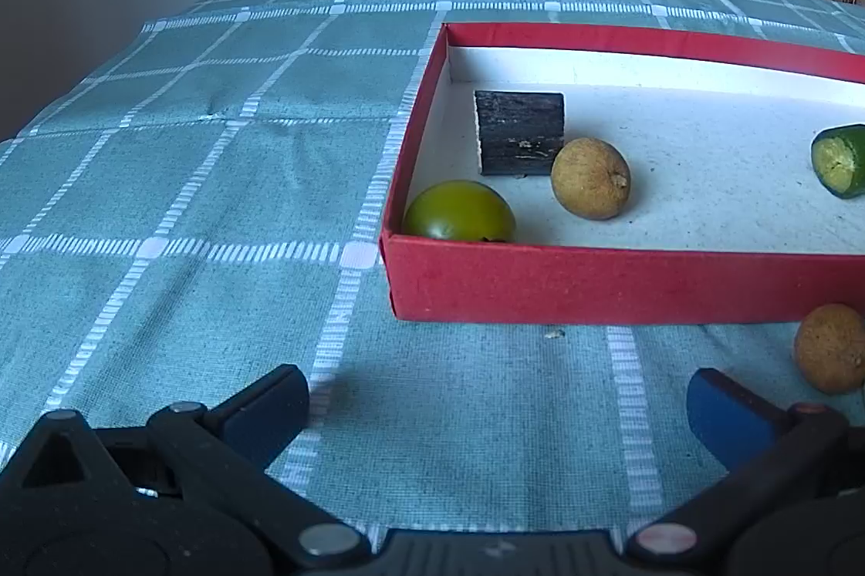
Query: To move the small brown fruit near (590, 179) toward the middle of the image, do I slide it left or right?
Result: Left
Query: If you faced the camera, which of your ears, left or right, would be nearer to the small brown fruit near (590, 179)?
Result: Left
